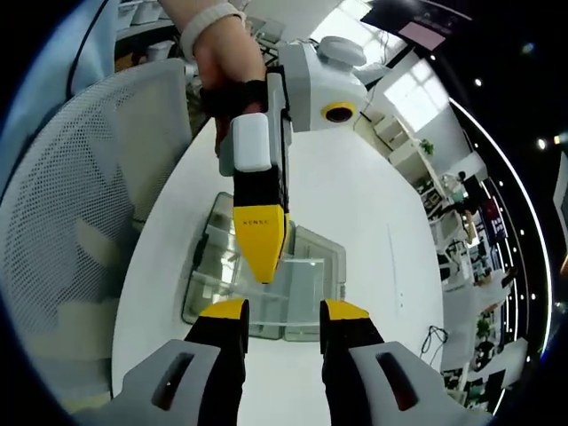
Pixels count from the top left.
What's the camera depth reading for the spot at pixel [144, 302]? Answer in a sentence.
It's 157 millimeters away.
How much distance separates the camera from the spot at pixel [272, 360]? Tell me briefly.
About 202 millimeters.
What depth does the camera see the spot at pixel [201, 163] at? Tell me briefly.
279 millimeters or so.
